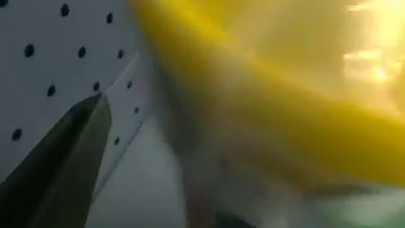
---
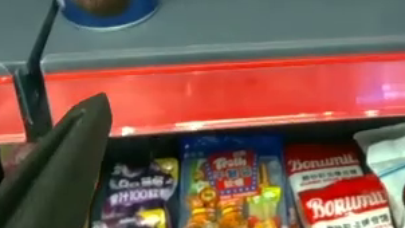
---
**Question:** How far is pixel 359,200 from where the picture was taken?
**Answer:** 60.2 cm

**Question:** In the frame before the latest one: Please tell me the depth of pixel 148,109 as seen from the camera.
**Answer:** 30.2 cm

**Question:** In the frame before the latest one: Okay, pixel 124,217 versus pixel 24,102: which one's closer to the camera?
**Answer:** pixel 24,102

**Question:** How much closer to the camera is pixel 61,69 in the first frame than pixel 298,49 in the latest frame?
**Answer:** 5.0 cm

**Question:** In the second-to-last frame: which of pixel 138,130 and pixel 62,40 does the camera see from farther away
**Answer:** pixel 138,130

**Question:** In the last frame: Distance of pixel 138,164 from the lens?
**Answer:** 71.2 cm

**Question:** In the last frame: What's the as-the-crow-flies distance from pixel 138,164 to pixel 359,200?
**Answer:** 34.4 cm

